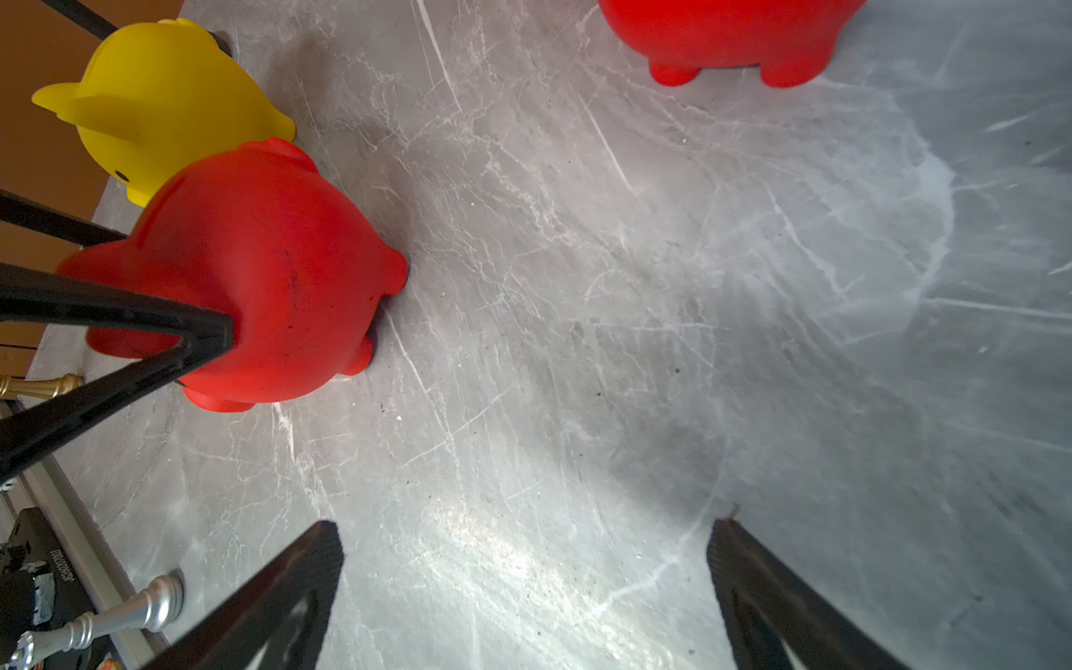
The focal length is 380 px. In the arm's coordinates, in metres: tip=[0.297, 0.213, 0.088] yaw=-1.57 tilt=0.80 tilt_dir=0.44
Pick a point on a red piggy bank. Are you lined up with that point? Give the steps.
Red piggy bank: pixel (251, 243)
Going straight down, the gripper lands at: (597, 495)
Offset right in the image ≈ -0.120 m
Offset up in the image ≈ 0.094 m
Image right, in the arm's axes = (cos(yaw), sin(yaw)) = (cos(-1.57), sin(-1.57)) = (0.001, -1.000)
Image up, in the arm's axes = (-sin(yaw), cos(yaw)) = (1.000, 0.001)
Move = offset right × image right + offset up × image up = -0.120 × (0.001, -1.000) + 0.094 × (1.000, 0.001) = (0.094, 0.120) m
Target = tip + move = (0.297, 0.213) + (0.094, 0.120) = (0.391, 0.333) m
Distance to move = √(0.094² + 0.120²) = 0.152 m
Lined up (within 0.02 m)? 0.152 ≥ 0.02, so no
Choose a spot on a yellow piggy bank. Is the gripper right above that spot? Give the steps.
Yellow piggy bank: pixel (165, 103)
Going straight down, the gripper lands at: (597, 495)
Offset right in the image ≈ -0.245 m
Offset up in the image ≈ 0.207 m
Image right, in the arm's axes = (cos(yaw), sin(yaw)) = (cos(-1.57), sin(-1.57)) = (0.001, -1.000)
Image up, in the arm's axes = (-sin(yaw), cos(yaw)) = (1.000, 0.001)
Move = offset right × image right + offset up × image up = -0.245 × (0.001, -1.000) + 0.207 × (1.000, 0.001) = (0.207, 0.245) m
Target = tip + move = (0.297, 0.213) + (0.207, 0.245) = (0.504, 0.458) m
Distance to move = √(0.207² + 0.245²) = 0.321 m
Lined up (within 0.02 m)? 0.321 ≥ 0.02, so no
